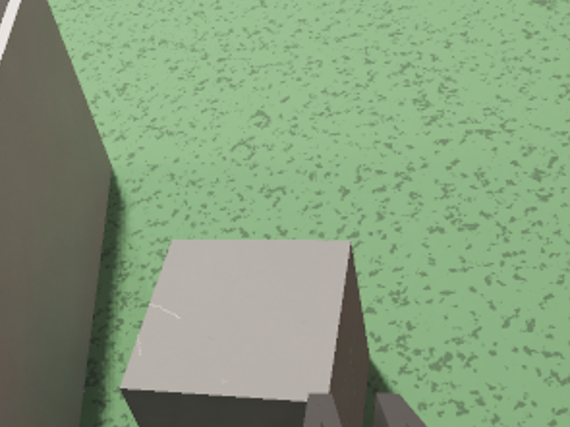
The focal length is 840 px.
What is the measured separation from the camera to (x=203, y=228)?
9.84 inches

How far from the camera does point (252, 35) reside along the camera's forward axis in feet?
1.070

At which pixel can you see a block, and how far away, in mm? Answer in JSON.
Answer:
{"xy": [246, 362], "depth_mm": 161}

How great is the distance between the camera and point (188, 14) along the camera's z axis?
348 millimetres

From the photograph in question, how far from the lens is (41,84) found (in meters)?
0.219

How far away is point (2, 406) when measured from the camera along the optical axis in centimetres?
16.2

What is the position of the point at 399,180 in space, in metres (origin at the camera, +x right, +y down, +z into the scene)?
(0.033, -0.010, 0.251)

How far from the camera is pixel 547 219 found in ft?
0.758

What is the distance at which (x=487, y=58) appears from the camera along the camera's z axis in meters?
0.288

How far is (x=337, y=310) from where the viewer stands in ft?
0.547

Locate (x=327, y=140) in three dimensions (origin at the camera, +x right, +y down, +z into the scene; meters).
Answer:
(0.013, -0.024, 0.271)
